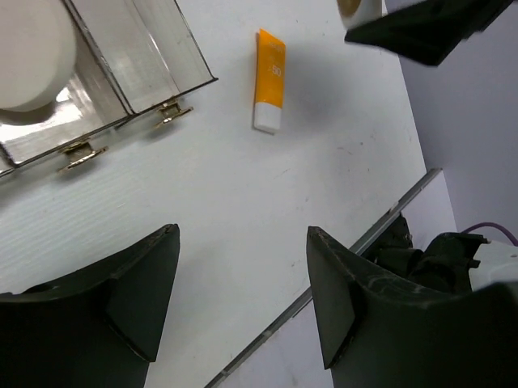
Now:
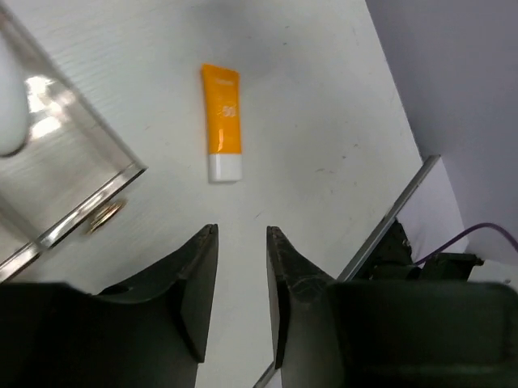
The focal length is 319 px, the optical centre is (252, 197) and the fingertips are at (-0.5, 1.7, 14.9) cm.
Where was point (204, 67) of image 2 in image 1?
[260, 31]
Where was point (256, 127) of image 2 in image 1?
[293, 94]
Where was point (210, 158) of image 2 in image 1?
[256, 106]
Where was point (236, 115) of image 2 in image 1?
[281, 76]
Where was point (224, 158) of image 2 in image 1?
[268, 107]
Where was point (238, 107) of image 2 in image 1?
[283, 70]
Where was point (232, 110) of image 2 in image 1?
[279, 71]
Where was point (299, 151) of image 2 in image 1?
[325, 126]
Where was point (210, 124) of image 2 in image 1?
[259, 76]
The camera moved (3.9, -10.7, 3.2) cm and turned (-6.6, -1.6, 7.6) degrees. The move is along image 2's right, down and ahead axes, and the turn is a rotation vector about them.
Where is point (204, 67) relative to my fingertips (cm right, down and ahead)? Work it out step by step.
Same point in image 1: (260, 31)
Lens distortion: small
Corrected for the turn = (260, 31) rotated by (6.6, 1.6, -7.6) degrees = (244, -19)
Parallax in y = -19 - 67 = -86 px
Pixels from centre = -19 - 197 = -216 px
Depth = (focal length * move down - pixels from centre * move ahead) / parallax = (319 * (-10.7) - (-216) * 3.2) / (-86) = (-3413.3 - (-691.2)) / (-86) = -2722.1 / (-86) = 31.7 cm
Right of the camera = (x - centre x) * depth / focal length = (204 - 252) * 31.7 / 319 = -4.8 cm
Down from the camera = (y - centre y) * depth / focal length = (67 - 197) * 31.7 / 319 = -12.9 cm
From the fingertips = (right, down, depth) - fingertips = (-4.8, -12.9, 31.7) - (-0.5, 1.7, 14.9) = (-4.3, -14.6, 16.8) cm
Between the fingers? no
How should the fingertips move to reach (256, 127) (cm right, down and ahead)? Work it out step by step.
Same point in image 1: (293, 94)
Lens distortion: small
Corrected for the turn = (293, 94) rotated by (6.6, 1.6, -7.6) degrees = (287, 46)
Parallax in y = 46 - 127 = -81 px
Pixels from centre = 46 - 197 = -151 px
Depth = (focal length * move down - pixels from centre * move ahead) / parallax = (319 * (-10.7) - (-151) * 3.2) / (-81) = (-3413.3 - (-483.2)) / (-81) = -2930.1 / (-81) = 36.2 cm
Right of the camera = (x - centre x) * depth / focal length = (256 - 252) * 36.2 / 319 = 0.5 cm
Down from the camera = (y - centre y) * depth / focal length = (127 - 197) * 36.2 / 319 = -7.9 cm
From the fingertips = (right, down, depth) - fingertips = (0.5, -7.9, 36.2) - (-0.5, 1.7, 14.9) = (1.0, -9.6, 21.3) cm
Between the fingers? no
